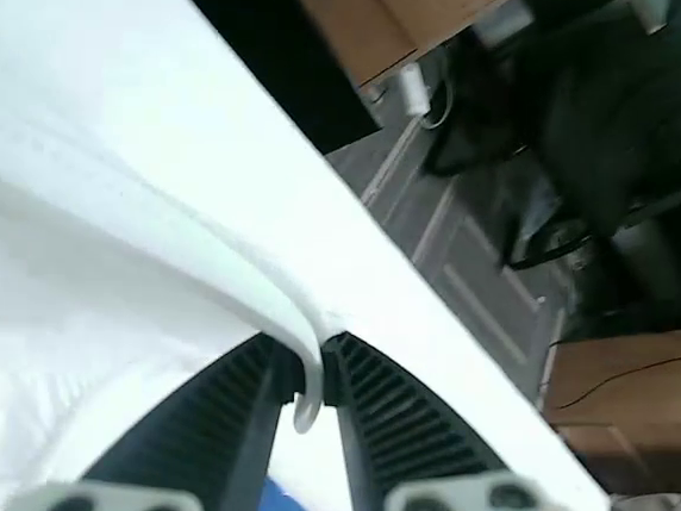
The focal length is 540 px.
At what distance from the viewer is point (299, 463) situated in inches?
12.75

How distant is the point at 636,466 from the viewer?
64.74 inches

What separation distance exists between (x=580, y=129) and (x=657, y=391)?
845mm

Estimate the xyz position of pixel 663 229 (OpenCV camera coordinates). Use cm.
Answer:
(118.4, -9.6, 197.1)

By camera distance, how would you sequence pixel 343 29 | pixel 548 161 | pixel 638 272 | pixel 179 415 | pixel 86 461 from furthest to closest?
pixel 638 272 > pixel 548 161 > pixel 343 29 > pixel 86 461 > pixel 179 415

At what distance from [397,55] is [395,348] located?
0.992 metres

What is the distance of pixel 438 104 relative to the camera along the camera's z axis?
1942 mm

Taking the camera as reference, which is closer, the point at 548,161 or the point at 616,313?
the point at 548,161

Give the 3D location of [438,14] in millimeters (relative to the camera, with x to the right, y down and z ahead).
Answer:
(205, -502, 1128)

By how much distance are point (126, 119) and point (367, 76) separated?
107.5 cm

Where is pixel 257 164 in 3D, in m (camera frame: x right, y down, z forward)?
(-0.055, -0.060, 0.358)

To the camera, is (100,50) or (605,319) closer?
(100,50)

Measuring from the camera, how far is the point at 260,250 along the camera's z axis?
13.49 inches

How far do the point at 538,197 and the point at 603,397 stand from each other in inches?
32.85

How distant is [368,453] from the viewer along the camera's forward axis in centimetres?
9.1

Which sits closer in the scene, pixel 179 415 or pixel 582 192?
pixel 179 415

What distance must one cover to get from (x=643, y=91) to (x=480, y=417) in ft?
5.466

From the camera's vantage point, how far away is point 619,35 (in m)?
1.666

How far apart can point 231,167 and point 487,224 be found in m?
1.759

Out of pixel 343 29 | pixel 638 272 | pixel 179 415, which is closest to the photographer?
pixel 179 415

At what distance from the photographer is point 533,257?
2018mm

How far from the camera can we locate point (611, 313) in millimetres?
2202

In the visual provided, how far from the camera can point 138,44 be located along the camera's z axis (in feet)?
1.060
